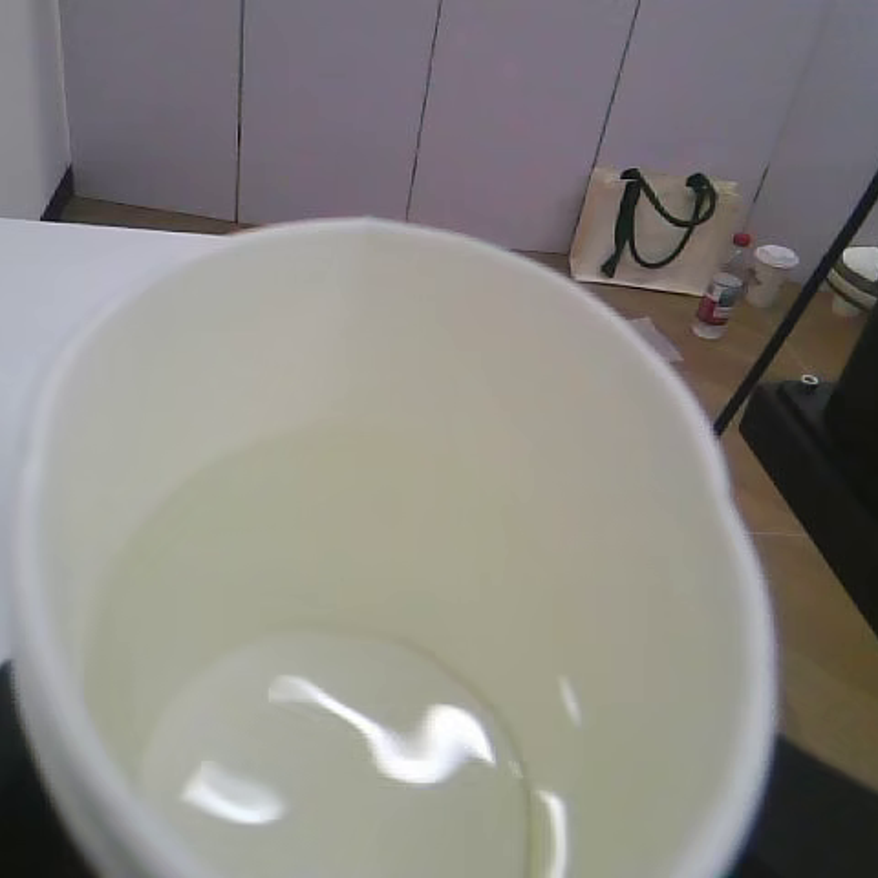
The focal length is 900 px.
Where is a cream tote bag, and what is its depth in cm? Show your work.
Pixel: (657, 231)
Edges: (580, 219), (729, 238)
Size in pixels = √((729 - 580)² + (238 - 219)²) = 150 px
Physical size ≈ 35.8 cm
Depth = focal length · physical size / size in pixels = 900 · 35.8 / 150 = 214.8 cm
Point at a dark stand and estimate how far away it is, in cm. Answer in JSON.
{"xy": [838, 439], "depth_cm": 30.8}
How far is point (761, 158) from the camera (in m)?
2.077
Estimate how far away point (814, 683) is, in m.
1.233
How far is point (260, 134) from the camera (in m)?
1.991
